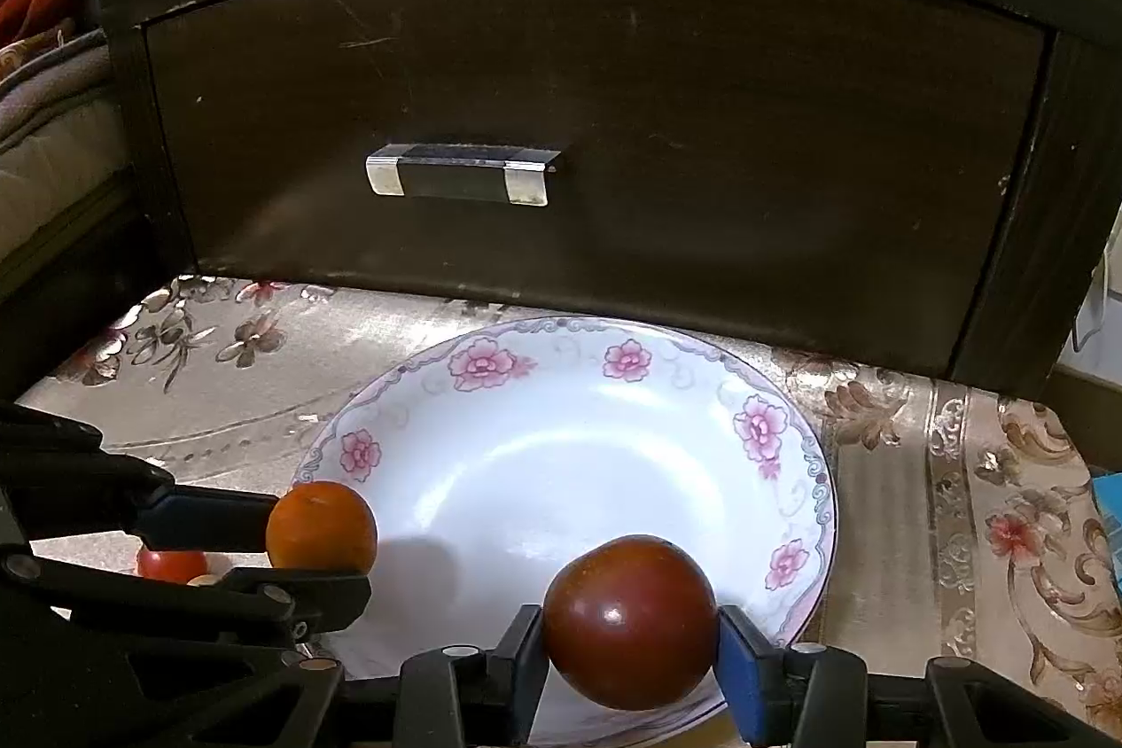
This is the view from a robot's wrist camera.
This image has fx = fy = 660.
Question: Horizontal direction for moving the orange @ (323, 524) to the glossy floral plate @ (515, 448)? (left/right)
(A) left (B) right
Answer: (B)

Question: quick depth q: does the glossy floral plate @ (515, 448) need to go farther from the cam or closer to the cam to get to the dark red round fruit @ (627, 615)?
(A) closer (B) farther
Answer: (A)

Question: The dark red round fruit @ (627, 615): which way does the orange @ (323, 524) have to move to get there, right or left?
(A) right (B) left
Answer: (A)

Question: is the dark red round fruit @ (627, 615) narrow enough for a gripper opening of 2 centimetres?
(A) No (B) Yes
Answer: (A)

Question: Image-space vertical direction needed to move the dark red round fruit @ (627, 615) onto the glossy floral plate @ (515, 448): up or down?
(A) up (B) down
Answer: (A)

